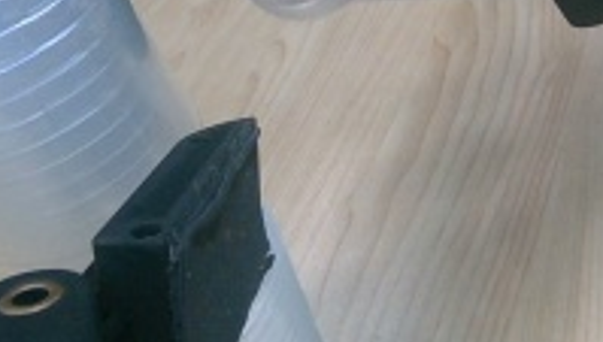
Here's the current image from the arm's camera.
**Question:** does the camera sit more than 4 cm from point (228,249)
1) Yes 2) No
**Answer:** 1) Yes

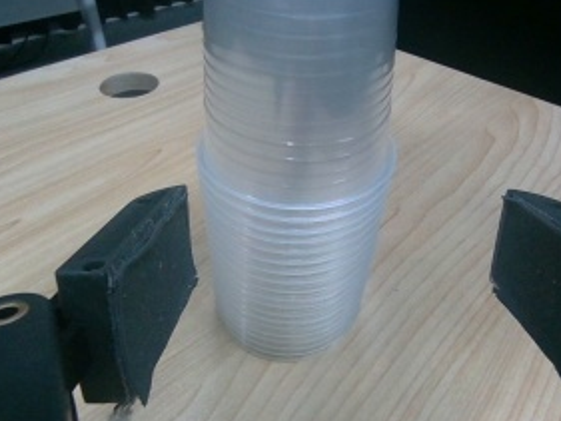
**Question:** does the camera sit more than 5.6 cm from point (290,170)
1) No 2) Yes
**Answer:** 2) Yes

